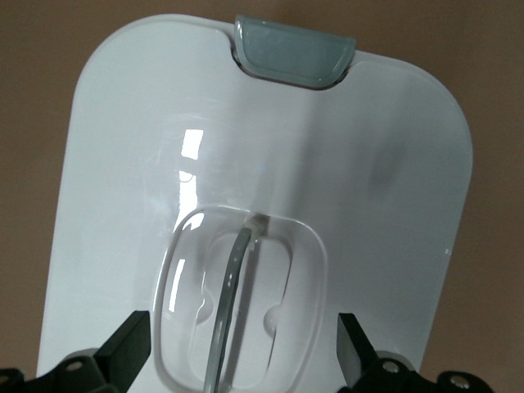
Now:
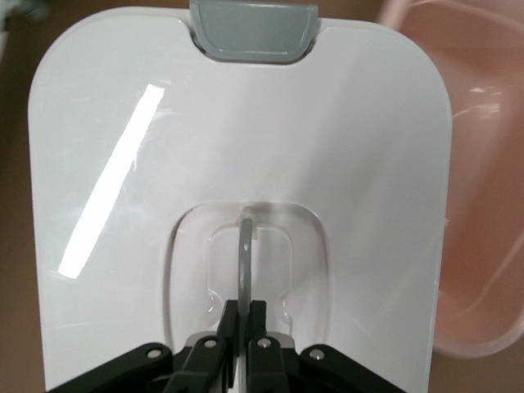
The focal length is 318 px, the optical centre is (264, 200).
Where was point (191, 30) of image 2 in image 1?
moved
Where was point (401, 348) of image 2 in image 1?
out of view
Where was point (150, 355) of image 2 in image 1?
on the gripper
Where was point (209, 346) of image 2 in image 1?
on the gripper
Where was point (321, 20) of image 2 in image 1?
moved
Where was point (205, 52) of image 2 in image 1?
moved
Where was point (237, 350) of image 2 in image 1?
on the gripper
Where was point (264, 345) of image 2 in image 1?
on the gripper
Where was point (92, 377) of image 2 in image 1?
on the gripper
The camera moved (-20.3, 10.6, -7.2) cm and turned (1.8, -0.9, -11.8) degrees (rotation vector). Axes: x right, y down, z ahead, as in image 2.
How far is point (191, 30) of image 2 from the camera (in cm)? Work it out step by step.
Match in image 1: it moved, so can't triangulate
Depth by eye ~ 16.2 cm
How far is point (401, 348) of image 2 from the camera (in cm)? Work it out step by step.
Match in image 1: out of view, so can't triangulate
Depth by eye ~ 18.9 cm
